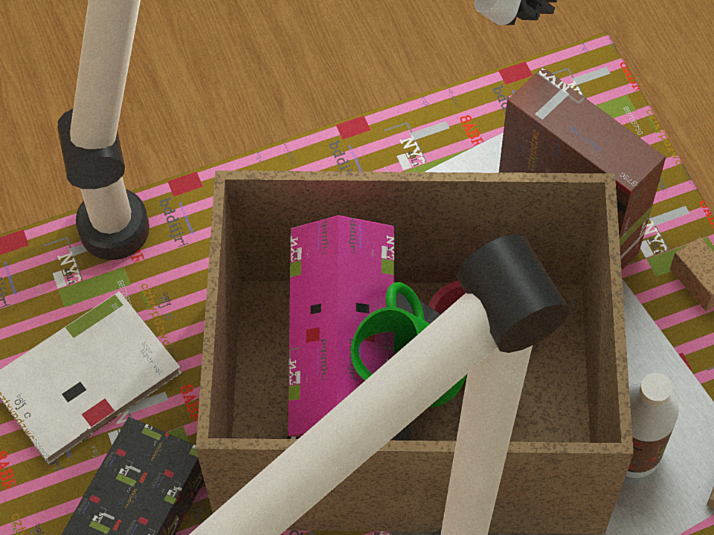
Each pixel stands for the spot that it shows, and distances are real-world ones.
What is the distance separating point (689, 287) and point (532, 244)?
19.8 cm

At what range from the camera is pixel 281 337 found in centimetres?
181.2

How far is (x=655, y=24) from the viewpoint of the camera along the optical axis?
2.787m

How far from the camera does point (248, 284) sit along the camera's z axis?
1.844 m

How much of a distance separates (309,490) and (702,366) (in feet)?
2.628

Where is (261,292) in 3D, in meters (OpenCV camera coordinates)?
(-0.106, 0.028, 1.839)

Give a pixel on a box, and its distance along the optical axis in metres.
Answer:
[696, 271], 1.803 metres

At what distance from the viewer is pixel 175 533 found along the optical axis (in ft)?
5.596

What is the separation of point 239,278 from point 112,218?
0.154 meters

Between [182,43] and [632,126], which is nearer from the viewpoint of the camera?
[632,126]

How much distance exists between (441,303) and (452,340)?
72.0 centimetres

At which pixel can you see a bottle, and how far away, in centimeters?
[651,422], 162.1 centimeters

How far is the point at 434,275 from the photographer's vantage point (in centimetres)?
182.6

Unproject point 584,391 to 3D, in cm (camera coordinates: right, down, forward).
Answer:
(24.4, 13.3, 177.7)

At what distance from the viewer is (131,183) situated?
8.699ft

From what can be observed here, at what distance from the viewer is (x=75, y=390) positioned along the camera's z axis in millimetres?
1771

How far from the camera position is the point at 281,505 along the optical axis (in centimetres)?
110.5

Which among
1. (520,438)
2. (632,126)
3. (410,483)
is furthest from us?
(632,126)

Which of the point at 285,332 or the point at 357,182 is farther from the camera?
the point at 285,332
